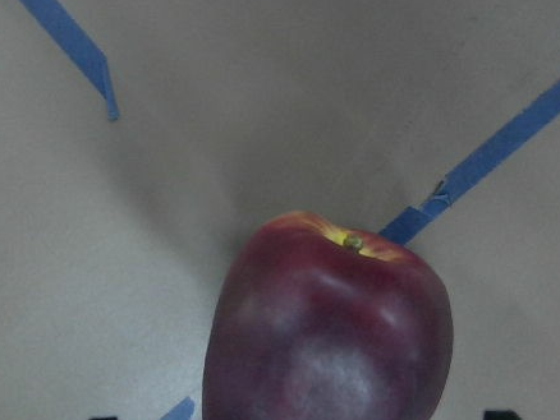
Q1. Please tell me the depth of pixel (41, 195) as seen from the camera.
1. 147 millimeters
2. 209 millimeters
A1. 2. 209 millimeters

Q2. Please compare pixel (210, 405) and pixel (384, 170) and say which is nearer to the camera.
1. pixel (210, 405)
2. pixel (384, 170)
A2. 1. pixel (210, 405)

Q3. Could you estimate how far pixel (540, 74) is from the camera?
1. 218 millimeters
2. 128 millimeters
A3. 1. 218 millimeters

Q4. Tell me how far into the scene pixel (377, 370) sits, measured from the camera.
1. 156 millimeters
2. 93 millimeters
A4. 1. 156 millimeters

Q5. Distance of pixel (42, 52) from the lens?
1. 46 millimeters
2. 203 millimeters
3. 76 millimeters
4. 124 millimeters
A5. 2. 203 millimeters

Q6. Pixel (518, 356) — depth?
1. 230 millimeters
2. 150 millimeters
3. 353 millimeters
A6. 1. 230 millimeters

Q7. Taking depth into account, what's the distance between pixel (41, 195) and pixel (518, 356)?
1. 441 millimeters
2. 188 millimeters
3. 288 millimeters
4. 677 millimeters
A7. 2. 188 millimeters

